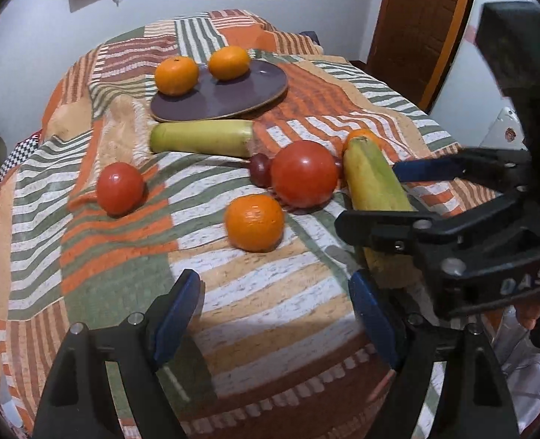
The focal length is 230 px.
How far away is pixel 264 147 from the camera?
20.4 cm

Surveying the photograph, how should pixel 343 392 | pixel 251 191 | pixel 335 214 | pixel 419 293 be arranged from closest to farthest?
1. pixel 343 392
2. pixel 419 293
3. pixel 335 214
4. pixel 251 191

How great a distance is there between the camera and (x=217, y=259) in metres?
0.133

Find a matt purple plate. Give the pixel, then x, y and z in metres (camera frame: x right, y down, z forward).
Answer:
(216, 97), at (-0.073, -0.161, 0.268)

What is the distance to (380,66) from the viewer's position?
62.56 inches

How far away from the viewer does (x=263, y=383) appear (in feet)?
0.286

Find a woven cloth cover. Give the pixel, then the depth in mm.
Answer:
(268, 306), 113 mm

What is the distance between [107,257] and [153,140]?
4.81 inches

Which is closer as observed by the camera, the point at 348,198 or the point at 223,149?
the point at 348,198

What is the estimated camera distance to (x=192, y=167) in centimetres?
19.2

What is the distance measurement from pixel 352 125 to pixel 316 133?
0.133ft

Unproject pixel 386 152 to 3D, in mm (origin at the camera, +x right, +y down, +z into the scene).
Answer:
(113, -64, 194)

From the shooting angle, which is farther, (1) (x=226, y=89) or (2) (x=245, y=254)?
(1) (x=226, y=89)

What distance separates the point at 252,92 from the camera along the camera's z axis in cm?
26.6

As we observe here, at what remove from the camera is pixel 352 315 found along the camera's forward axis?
0.105 meters

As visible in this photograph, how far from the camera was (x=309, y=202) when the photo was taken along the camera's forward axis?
15.0 cm

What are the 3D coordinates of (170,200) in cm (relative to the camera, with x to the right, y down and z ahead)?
(-8.2, -1.5, 17.5)

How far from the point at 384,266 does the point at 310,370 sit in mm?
61

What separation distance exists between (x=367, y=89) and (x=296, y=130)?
0.622 feet
